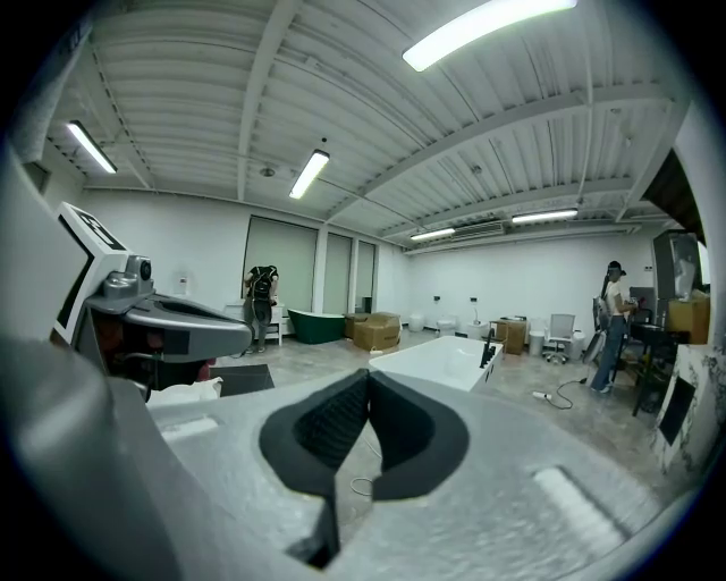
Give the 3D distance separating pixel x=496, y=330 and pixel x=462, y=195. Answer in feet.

9.0

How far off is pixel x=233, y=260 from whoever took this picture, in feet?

9.4

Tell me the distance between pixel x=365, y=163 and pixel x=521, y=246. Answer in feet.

13.1

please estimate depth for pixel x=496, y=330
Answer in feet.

9.9

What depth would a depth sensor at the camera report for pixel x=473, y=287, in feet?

14.1

